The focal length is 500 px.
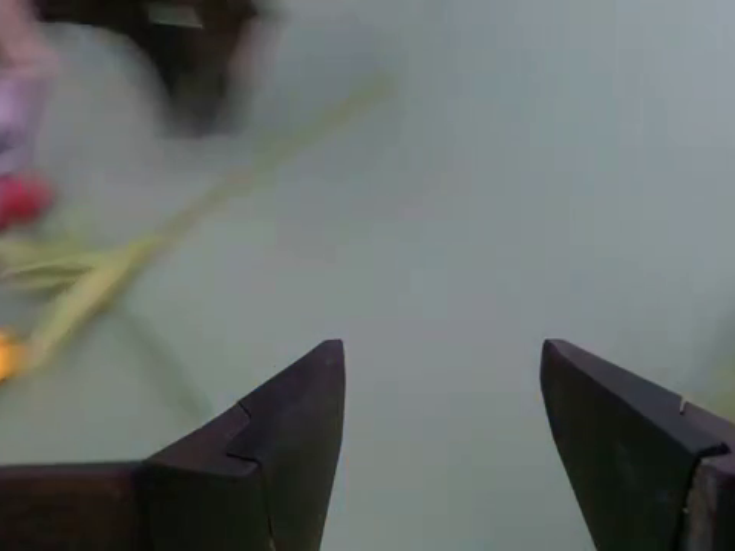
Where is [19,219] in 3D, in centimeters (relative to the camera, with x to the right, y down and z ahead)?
(-26.2, -4.2, 39.6)

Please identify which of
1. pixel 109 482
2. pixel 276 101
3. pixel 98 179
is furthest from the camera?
pixel 98 179

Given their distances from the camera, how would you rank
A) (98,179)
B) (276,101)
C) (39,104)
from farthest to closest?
(39,104)
(98,179)
(276,101)

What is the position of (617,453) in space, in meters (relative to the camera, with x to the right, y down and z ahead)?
(0.038, 0.027, 0.073)

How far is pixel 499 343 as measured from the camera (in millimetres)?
196

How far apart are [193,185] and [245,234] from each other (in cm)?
6.8

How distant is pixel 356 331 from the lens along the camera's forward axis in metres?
0.228

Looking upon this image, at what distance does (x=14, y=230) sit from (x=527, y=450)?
1.335 ft

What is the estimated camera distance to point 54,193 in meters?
0.400

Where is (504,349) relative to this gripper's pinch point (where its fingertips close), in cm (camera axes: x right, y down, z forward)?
(3.5, 1.1, 8.6)

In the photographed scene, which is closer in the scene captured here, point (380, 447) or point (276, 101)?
point (380, 447)

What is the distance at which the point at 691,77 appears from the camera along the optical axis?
0.682ft

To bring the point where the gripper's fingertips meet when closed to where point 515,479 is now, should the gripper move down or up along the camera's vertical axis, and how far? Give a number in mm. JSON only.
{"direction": "down", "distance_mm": 54}

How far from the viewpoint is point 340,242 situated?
0.254m

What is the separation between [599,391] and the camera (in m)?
0.078

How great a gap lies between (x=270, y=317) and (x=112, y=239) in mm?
155

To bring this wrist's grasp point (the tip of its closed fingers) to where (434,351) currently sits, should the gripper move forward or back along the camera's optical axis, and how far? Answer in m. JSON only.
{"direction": "forward", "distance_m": 0.099}

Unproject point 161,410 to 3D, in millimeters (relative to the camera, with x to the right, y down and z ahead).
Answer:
(-103, 68, 258)

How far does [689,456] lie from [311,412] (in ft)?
0.168

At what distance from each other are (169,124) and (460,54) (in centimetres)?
21.9

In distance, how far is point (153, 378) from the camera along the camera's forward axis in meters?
0.270

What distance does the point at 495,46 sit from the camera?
26.6cm

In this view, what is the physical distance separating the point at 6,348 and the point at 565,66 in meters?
0.360

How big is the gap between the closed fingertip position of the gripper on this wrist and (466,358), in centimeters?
9.5

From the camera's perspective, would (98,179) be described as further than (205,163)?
Yes

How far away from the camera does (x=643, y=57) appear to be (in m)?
0.223
